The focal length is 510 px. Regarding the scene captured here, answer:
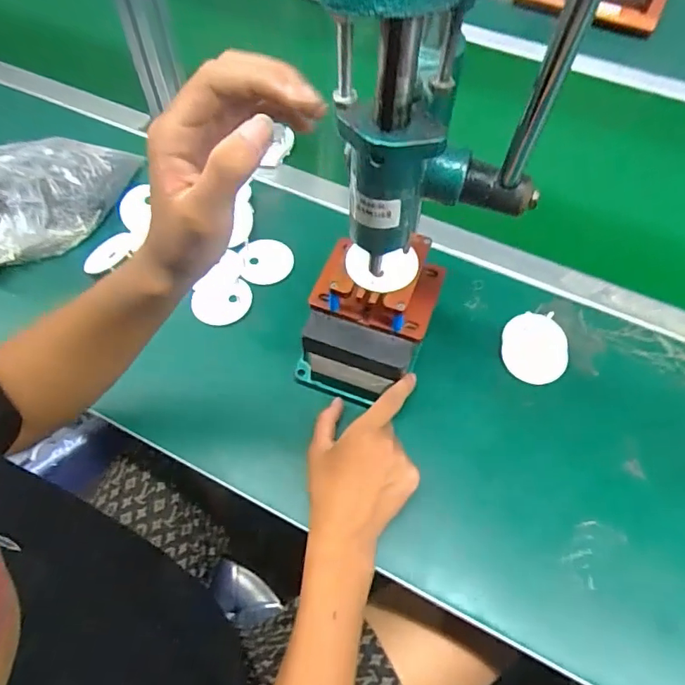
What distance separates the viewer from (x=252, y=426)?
0.499 m

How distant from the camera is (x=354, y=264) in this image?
451 mm

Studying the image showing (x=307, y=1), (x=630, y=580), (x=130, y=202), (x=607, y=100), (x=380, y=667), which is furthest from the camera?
(x=307, y=1)

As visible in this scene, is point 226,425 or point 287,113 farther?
point 226,425

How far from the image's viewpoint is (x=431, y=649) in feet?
1.709

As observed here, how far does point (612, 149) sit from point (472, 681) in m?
0.677

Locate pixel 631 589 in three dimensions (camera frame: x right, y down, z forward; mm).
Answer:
(242, 207, 426)

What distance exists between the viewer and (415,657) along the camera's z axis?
51.9 centimetres

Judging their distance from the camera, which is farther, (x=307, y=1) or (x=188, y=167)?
(x=307, y=1)

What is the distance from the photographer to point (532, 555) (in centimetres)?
43.9

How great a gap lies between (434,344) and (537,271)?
154 millimetres

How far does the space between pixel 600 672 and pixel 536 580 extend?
74 mm

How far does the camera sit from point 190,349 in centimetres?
52.7

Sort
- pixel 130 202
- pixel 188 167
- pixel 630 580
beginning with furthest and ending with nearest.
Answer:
1. pixel 130 202
2. pixel 630 580
3. pixel 188 167

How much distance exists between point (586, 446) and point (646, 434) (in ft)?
0.198

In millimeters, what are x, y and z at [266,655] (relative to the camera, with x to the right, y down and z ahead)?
(-83, 340, 554)

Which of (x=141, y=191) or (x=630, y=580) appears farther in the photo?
(x=141, y=191)

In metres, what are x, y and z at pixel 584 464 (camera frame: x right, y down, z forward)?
(0.225, 0.114, 0.475)

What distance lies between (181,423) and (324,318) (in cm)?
17.5

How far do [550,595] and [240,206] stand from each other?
49.5cm

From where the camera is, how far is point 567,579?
42.8 cm

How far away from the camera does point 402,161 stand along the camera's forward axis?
0.993 ft

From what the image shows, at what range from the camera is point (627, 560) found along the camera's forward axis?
0.435 meters
